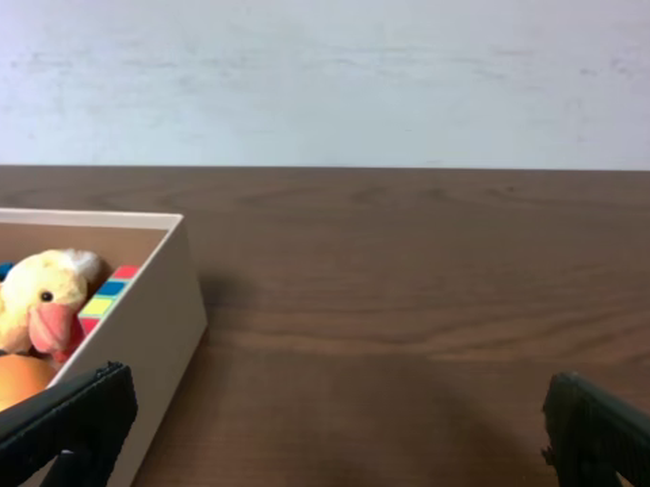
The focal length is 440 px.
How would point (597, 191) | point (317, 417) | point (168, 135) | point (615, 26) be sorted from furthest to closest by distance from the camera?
point (168, 135), point (597, 191), point (615, 26), point (317, 417)

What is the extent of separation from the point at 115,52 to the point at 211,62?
0.119m

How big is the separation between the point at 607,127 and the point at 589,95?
52 mm

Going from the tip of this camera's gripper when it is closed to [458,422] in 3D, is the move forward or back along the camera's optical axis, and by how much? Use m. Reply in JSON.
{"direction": "forward", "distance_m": 0.181}

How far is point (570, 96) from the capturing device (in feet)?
1.719

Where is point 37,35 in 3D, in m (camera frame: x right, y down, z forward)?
(-0.350, -0.253, 0.537)

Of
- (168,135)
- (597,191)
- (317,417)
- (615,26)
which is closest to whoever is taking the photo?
(317,417)

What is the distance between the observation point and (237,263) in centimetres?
42.8

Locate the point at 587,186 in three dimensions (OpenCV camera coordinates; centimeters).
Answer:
(33.1, -7.3, 54.4)

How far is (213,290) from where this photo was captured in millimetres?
395

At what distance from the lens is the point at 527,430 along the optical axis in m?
0.268

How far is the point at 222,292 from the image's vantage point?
39.1cm

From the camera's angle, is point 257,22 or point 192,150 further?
point 192,150

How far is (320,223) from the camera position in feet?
1.592

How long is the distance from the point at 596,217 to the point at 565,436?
47.5 cm

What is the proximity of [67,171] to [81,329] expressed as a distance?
41.5 centimetres

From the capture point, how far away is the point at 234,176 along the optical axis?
23.31 inches

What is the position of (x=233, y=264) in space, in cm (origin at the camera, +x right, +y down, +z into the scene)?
(-8.8, 2.0, 42.6)

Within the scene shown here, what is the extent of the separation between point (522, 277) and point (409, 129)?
10.07 inches

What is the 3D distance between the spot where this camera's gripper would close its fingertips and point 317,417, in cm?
20.3

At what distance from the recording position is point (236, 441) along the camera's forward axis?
0.888ft

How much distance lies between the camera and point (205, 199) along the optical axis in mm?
538

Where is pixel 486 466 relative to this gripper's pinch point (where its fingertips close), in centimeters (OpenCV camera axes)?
(9.2, 9.5, 15.6)

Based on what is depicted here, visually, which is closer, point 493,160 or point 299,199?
point 299,199

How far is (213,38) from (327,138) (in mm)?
181

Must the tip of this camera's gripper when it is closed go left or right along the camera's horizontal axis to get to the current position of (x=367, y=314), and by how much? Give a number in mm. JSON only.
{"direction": "right", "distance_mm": 33}

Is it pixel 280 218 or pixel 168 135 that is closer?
pixel 280 218
